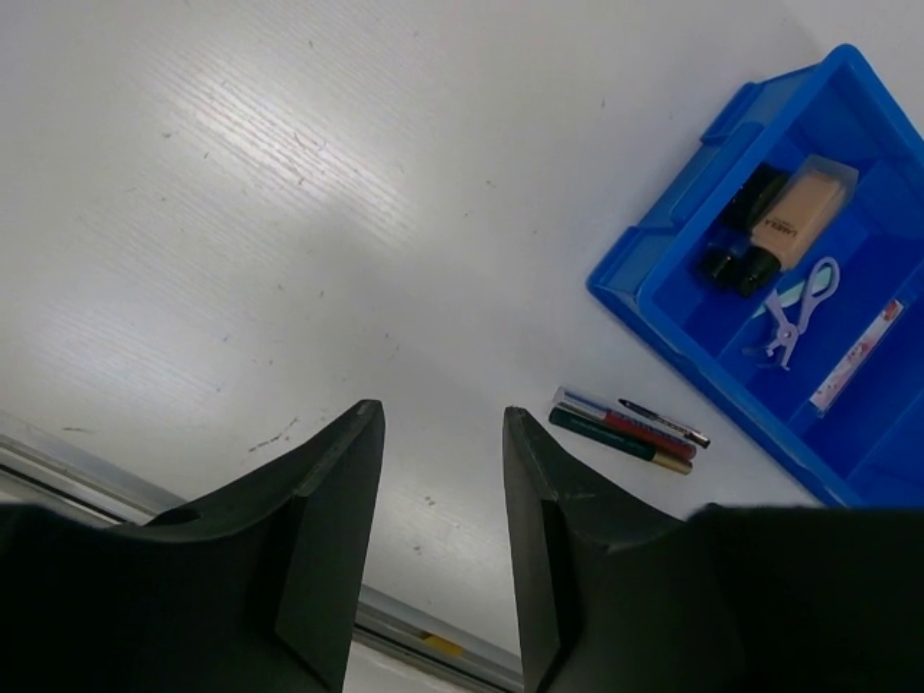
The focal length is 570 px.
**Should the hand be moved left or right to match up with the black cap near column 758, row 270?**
right

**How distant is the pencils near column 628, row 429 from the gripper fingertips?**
32.3 cm

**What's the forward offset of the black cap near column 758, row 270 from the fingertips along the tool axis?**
19.3 cm

